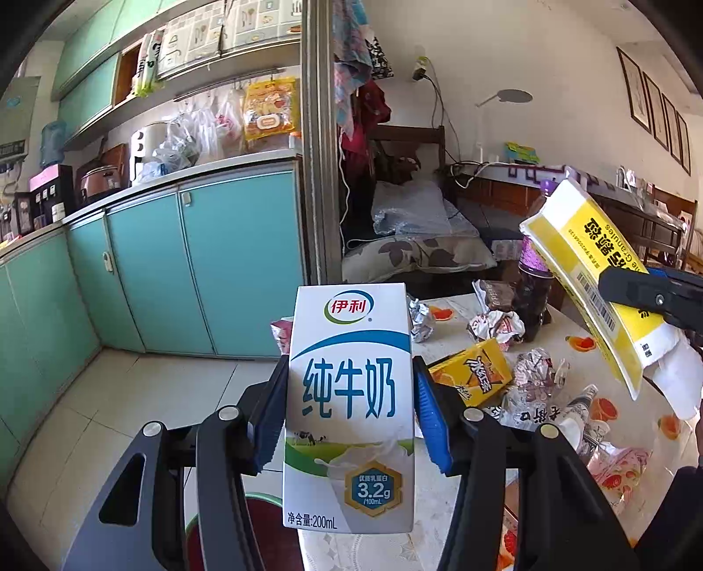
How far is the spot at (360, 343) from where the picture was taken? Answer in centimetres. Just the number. 11.0
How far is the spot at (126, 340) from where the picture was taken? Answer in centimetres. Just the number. 98.9
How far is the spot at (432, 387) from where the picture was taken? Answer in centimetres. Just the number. 9.4
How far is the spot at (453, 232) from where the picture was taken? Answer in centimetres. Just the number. 79.6
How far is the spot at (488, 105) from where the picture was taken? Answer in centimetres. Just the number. 100.8
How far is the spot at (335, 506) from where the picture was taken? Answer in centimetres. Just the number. 7.7
